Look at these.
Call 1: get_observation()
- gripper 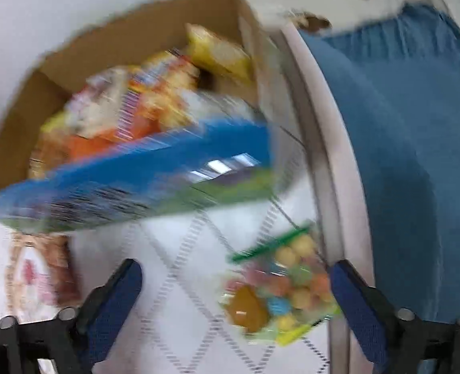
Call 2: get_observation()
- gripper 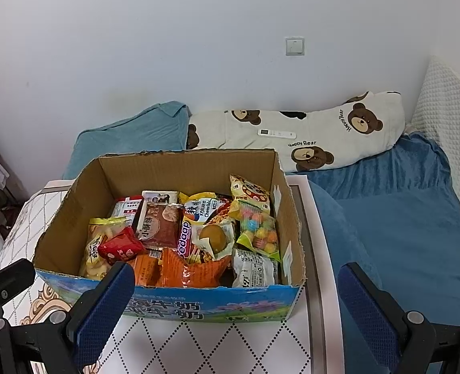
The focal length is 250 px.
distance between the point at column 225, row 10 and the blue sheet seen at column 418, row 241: 1.138 metres
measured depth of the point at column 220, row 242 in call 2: 0.323 metres
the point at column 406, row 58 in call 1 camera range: 0.582 metres
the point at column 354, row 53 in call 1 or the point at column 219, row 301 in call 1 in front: the point at column 219, row 301 in call 1
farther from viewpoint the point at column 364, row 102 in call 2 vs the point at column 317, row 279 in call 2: the point at column 364, row 102 in call 2
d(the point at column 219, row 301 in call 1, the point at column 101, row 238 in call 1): 0.148 metres
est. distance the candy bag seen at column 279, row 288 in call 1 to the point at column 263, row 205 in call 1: 0.074 metres
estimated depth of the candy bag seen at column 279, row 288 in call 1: 0.185 metres
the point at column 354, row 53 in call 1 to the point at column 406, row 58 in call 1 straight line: 0.187 metres
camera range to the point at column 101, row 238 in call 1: 0.247 metres
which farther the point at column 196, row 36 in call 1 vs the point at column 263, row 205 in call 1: the point at column 196, row 36 in call 1
